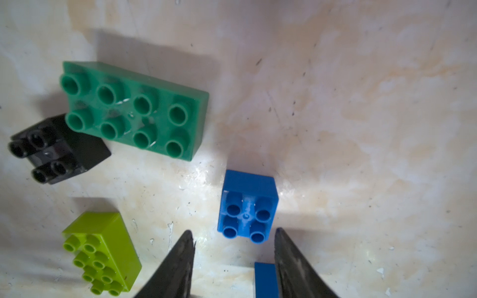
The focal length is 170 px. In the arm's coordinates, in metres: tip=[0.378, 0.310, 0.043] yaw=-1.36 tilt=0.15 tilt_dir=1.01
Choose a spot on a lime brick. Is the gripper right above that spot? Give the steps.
Lime brick: at (97, 236)
Going straight down, the gripper lands at: (234, 233)
Error right in the picture ≈ -0.097 m
Error up in the picture ≈ -0.017 m
Picture right, in the arm's axes = (cos(yaw), sin(yaw)) = (cos(-1.36), sin(-1.36)) = (0.209, -0.978)
Picture up, in the arm's axes = (-sin(yaw), cos(yaw)) = (0.978, 0.209)
Move = error right × picture right + error up × picture up = -0.097 × (0.209, -0.978) + (-0.017) × (0.978, 0.209) = (-0.037, 0.091) m
Goal = tip + move = (0.378, 0.310) + (-0.037, 0.091) = (0.341, 0.401) m
Distance to move = √((-0.037)² + 0.091²) = 0.098 m
Lined up (within 0.02 m)? 0.098 ≥ 0.02, so no
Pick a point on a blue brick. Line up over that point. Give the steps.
Blue brick: at (249, 202)
Going straight down, the gripper lands at: (234, 233)
Error right in the picture ≈ 0.007 m
Error up in the picture ≈ 0.020 m
Picture right, in the arm's axes = (cos(yaw), sin(yaw)) = (cos(-1.36), sin(-1.36)) = (0.209, -0.978)
Picture up, in the arm's axes = (-sin(yaw), cos(yaw)) = (0.978, 0.209)
Move = error right × picture right + error up × picture up = 0.007 × (0.209, -0.978) + 0.020 × (0.978, 0.209) = (0.021, -0.003) m
Goal = tip + move = (0.378, 0.310) + (0.021, -0.003) = (0.399, 0.307) m
Distance to move = √(0.021² + (-0.003)²) = 0.021 m
Lined up before the move (within 0.02 m)? 0.021 ≥ 0.02, so no
